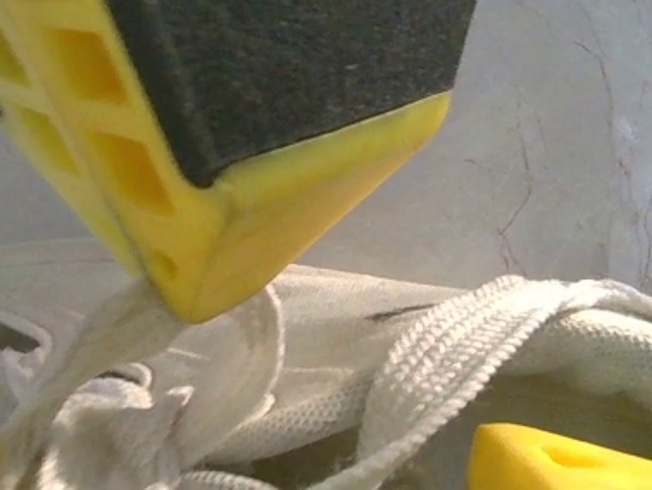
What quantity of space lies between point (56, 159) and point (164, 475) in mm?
48

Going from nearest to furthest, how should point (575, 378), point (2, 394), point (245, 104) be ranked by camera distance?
point (245, 104), point (575, 378), point (2, 394)

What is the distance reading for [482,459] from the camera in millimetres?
96

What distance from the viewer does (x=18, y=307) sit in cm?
15.7

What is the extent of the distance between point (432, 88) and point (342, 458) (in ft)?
0.20

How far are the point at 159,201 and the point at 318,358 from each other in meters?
0.06

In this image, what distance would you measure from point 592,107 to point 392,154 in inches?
6.13

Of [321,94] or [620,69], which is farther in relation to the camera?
[620,69]

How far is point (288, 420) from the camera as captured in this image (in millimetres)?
102

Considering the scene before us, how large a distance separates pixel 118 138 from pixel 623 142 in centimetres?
17.4

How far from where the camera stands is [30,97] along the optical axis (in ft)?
0.23

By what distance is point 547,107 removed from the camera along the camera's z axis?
0.21 metres

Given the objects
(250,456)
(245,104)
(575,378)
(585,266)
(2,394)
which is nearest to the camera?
(245,104)

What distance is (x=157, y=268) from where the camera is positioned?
3.12 inches

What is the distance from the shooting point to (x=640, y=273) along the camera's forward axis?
193mm

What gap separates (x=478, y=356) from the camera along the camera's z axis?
10.4 cm

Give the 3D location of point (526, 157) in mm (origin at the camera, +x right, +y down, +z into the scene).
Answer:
(58, -26, 205)

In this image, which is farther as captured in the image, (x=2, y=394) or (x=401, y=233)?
(x=401, y=233)

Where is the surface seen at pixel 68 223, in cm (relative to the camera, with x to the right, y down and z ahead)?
(-8.5, -0.7, 21.4)

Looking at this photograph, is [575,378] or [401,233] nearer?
[575,378]

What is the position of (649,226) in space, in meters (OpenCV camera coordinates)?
(0.087, -0.005, 0.196)

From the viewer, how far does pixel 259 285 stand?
88 mm
